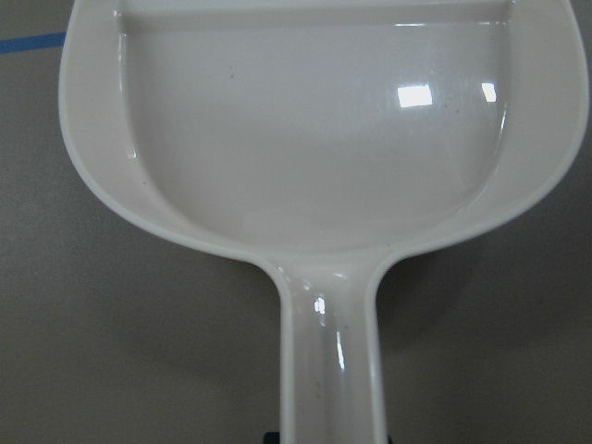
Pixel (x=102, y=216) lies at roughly 23.1cm from the camera.
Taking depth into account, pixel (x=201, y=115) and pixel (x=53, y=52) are 10.7cm apart.
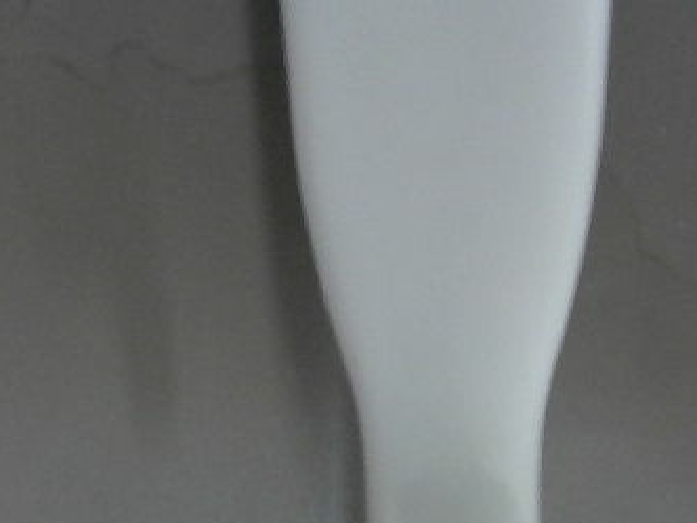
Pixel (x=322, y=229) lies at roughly 14.3cm from the camera.
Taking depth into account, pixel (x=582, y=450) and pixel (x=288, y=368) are 6.0cm apart.
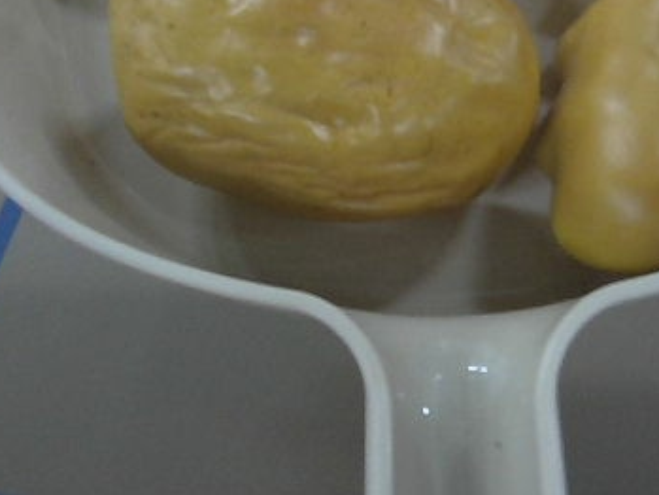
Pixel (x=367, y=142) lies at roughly 17.3cm from the camera.
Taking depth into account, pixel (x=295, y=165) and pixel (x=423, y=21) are 3.9cm apart.
